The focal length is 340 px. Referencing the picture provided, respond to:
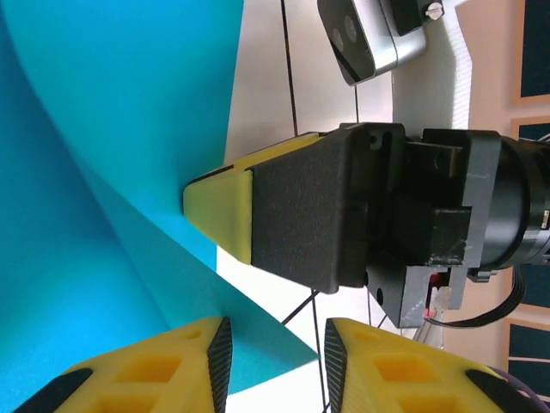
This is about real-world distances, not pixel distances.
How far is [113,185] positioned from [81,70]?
39 millimetres

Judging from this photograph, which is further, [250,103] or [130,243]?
[250,103]

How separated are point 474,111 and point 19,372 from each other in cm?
62.6

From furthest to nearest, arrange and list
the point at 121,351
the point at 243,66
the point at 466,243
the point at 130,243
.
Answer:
the point at 243,66 → the point at 130,243 → the point at 466,243 → the point at 121,351

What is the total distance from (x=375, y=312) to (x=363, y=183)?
0.875 ft

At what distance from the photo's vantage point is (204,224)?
0.14m

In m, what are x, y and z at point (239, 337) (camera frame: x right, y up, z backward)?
(-0.010, -0.037, -0.097)

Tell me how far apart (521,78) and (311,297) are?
496 millimetres

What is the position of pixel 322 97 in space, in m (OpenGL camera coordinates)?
(0.035, 0.078, -0.240)

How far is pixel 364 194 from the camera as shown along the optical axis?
0.12 m

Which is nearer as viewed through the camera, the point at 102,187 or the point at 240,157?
the point at 102,187

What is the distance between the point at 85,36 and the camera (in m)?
0.11

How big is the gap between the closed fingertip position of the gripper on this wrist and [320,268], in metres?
0.03

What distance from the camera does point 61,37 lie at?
105 mm

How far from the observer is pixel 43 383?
0.10 meters

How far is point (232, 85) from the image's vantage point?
0.546ft

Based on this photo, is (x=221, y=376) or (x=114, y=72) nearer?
(x=221, y=376)

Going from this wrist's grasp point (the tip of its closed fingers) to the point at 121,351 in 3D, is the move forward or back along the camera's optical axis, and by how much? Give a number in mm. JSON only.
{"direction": "back", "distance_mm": 23}

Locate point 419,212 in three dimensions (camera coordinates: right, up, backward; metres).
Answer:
(0.046, -0.001, -0.107)

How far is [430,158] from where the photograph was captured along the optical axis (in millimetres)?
110

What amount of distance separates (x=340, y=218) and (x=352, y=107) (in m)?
0.19

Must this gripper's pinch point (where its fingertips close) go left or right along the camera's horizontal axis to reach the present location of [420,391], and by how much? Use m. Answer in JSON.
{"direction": "right", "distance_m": 0.024}

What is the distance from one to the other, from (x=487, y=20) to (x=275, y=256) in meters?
0.57

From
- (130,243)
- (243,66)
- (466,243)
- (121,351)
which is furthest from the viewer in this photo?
(243,66)

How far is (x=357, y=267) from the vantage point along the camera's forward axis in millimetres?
124

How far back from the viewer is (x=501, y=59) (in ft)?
1.65

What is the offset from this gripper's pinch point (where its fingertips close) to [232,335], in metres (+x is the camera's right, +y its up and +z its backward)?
(-0.013, -0.002, -0.002)
